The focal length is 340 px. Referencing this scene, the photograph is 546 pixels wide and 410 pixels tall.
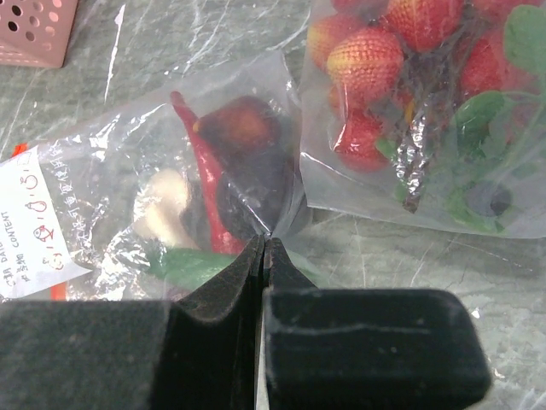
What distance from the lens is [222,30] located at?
289 millimetres

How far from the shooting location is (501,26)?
0.148 m

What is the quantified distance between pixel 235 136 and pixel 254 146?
0.61 inches

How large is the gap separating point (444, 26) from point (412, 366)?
0.555 ft

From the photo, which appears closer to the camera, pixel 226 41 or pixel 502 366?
pixel 502 366

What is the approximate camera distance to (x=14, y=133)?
0.368 metres

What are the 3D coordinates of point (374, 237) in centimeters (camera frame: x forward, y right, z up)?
(22.8, 6.5, -2.3)

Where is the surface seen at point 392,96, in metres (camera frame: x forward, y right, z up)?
(0.163, 0.055, 0.052)

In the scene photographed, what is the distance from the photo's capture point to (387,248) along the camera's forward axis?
0.225 m

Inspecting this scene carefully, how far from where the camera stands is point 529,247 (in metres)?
0.198

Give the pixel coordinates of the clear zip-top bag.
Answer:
[213,163]

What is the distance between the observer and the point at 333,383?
0.032 meters

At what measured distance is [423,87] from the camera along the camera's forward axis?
15.9 cm

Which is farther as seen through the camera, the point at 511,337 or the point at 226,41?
the point at 226,41

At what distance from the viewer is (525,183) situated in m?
0.150

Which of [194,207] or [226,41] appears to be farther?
[226,41]

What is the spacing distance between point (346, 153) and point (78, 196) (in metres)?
0.167
